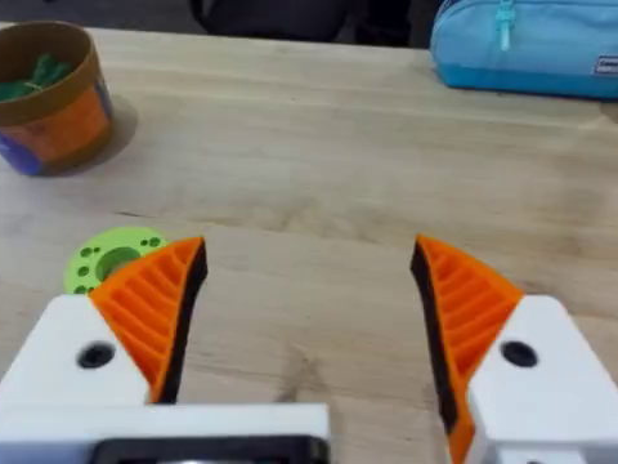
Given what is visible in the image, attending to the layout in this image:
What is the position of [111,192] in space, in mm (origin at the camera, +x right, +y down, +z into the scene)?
(-212, -42, 498)

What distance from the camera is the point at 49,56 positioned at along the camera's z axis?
48.2 cm

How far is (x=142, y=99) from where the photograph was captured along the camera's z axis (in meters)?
0.518

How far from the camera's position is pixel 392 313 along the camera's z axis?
0.440 meters

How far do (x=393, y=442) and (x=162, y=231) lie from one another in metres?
0.297

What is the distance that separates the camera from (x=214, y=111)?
505 millimetres

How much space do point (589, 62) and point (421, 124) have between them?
0.525ft

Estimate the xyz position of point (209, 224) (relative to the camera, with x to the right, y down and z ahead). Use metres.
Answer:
(-0.102, -0.007, 0.477)

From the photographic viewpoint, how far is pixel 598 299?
1.389 ft

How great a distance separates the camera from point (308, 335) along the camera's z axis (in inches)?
17.47

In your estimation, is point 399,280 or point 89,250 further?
point 399,280

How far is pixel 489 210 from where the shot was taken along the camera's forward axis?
1.478 feet

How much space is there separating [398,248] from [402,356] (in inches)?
3.92

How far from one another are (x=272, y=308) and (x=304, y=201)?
110 millimetres

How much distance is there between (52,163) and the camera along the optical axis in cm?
48.5

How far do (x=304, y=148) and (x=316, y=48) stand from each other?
117mm

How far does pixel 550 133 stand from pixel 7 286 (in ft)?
1.882

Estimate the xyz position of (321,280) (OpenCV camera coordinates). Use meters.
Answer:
(0.012, 0.046, 0.454)

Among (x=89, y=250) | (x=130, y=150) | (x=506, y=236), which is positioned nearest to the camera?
(x=89, y=250)

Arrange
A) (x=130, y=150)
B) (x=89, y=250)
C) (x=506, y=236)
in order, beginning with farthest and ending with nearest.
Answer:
(x=130, y=150)
(x=506, y=236)
(x=89, y=250)

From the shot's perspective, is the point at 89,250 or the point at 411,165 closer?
the point at 89,250

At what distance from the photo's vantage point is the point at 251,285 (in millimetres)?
460

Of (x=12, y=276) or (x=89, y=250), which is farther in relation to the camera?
(x=12, y=276)
